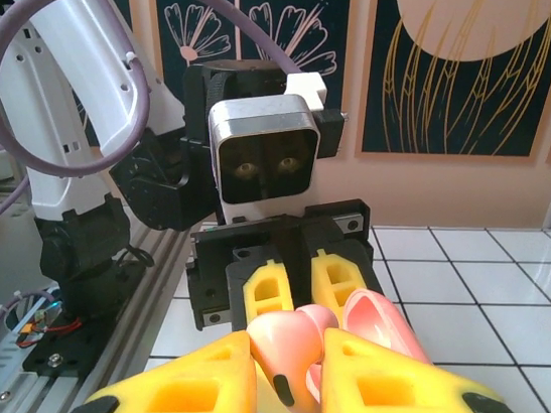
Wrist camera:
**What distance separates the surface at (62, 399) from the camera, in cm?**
38.4

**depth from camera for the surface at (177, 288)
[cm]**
53.9

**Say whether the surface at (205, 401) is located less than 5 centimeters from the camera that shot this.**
no

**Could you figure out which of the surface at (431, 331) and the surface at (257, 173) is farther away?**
surface at (431, 331)

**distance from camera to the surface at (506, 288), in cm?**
54.5

